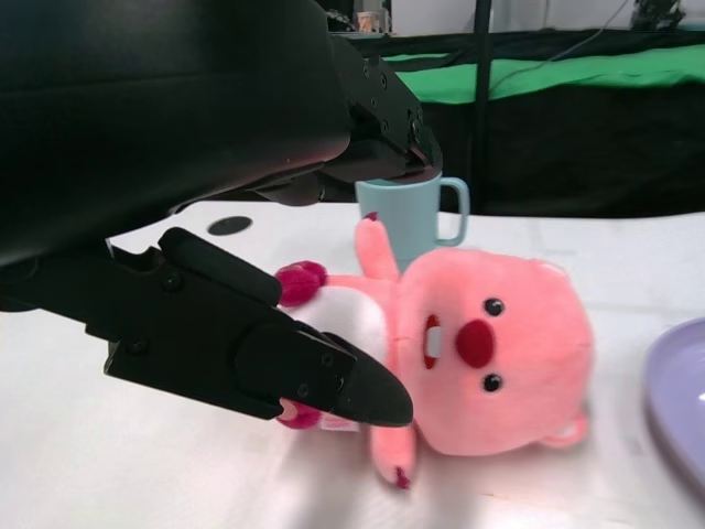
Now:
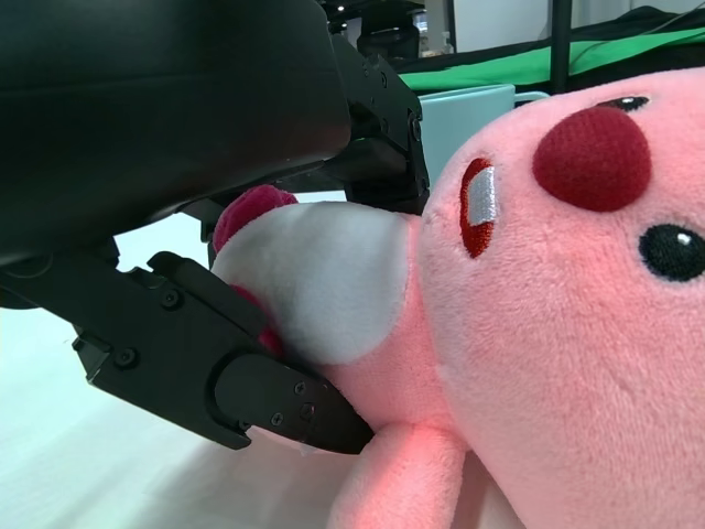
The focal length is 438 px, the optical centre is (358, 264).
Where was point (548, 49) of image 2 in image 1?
[474, 66]
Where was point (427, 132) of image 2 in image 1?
[382, 207]
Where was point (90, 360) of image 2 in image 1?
on the gripper
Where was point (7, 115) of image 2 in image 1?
on the gripper
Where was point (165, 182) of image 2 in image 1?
on the gripper
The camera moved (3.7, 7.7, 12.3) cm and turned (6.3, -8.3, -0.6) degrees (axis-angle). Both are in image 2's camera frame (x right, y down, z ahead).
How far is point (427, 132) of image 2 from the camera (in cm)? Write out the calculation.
In image 1: (382, 207)
Lens distortion: small
Without the rotation = (382, 207) rotated by (-6.3, 8.3, 0.6) degrees = (447, 256)
Parallax in y = 256 − 132 = 124 px
Pixels from centre = 256 − 264 = -8 px
Depth = (focal length × move down − pixels from centre × move ahead) / parallax = (438 × 7.7 − (-8) × 12.3) / 124 = (3372.6 − (-98.4)) / 124 = 3471 / 124 = 28.0 cm
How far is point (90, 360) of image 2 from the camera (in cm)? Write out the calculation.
In image 1: it moves with the camera, so can't triangulate
Depth by eye ≈ 7.5 cm
